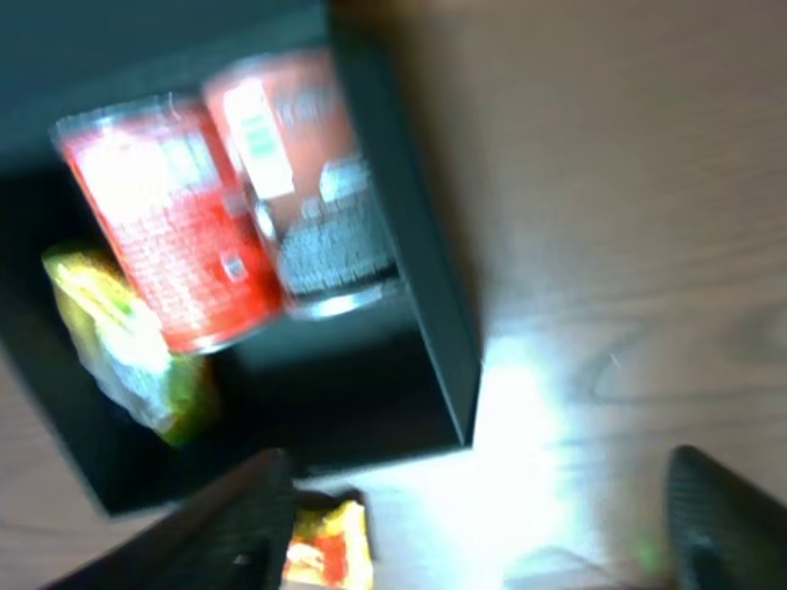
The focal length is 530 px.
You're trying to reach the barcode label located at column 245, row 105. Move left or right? left
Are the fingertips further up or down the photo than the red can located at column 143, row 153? down
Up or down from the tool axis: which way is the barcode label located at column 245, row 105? up
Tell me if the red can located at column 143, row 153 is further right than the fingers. no
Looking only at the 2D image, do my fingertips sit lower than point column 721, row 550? no
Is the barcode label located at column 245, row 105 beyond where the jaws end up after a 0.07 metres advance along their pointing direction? yes
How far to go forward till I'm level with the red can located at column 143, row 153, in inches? around 5.8 inches
